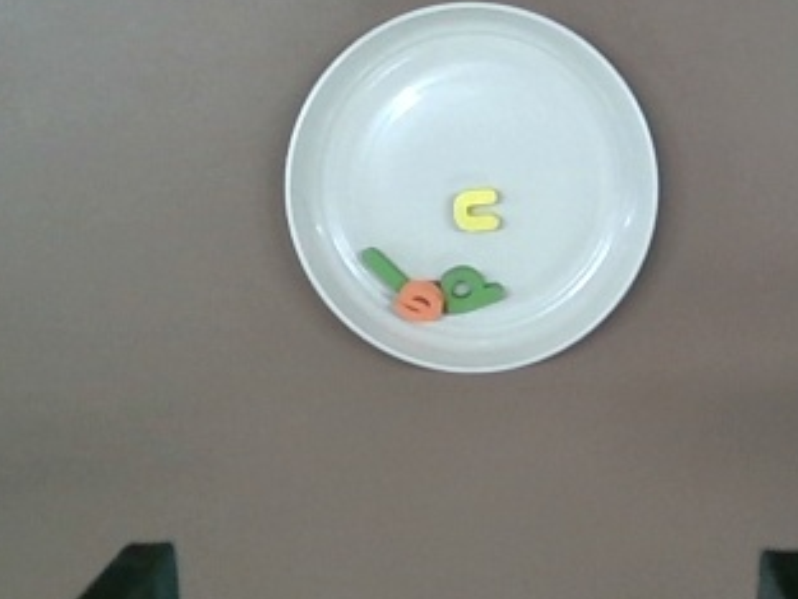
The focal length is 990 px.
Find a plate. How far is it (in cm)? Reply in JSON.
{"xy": [475, 138], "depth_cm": 54.3}
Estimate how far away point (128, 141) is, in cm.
54.3
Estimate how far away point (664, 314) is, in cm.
56.1
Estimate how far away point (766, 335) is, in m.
0.56
